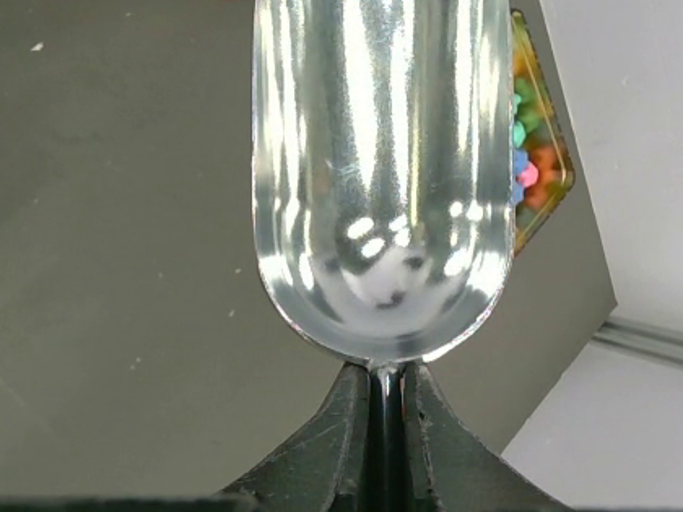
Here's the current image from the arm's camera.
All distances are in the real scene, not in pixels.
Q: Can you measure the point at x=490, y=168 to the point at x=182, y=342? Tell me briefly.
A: About 33.2 centimeters.
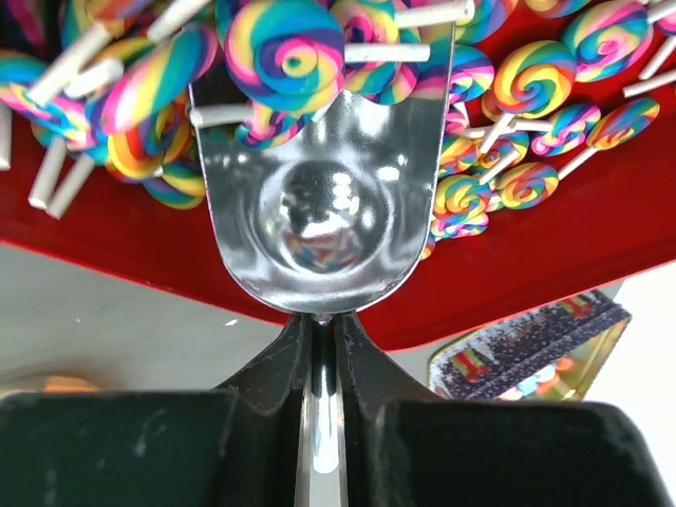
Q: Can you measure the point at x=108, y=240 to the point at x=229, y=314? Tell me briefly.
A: About 10.7 centimeters.
